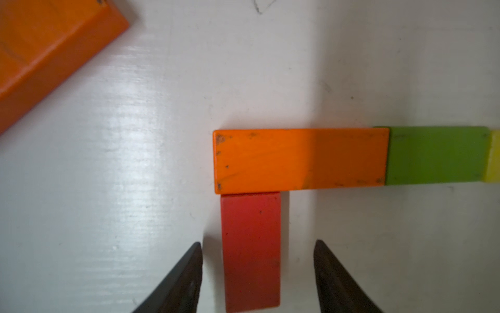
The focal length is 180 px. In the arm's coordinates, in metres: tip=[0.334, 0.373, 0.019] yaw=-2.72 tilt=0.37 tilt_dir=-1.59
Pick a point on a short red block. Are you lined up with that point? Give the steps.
Short red block: at (250, 252)
Spot straight below the gripper: (254, 253)
Offset right in the picture ≈ -0.003 m
Offset up in the picture ≈ 0.005 m
Picture right, in the arm's axes = (cos(yaw), sin(yaw)) = (cos(-2.72), sin(-2.72)) = (-0.912, -0.409)
Picture up, in the arm's axes = (-sin(yaw), cos(yaw)) = (0.409, -0.912)
Move = offset right × picture right + offset up × picture up = -0.003 × (-0.912, -0.409) + 0.005 × (0.409, -0.912) = (0.005, -0.003) m
Goal = tip + move = (0.334, 0.373) + (0.005, -0.003) = (0.339, 0.370) m
Length of the move = √(0.005² + (-0.003)²) = 0.006 m
Lined up (within 0.02 m)? 0.006 < 0.02, so yes
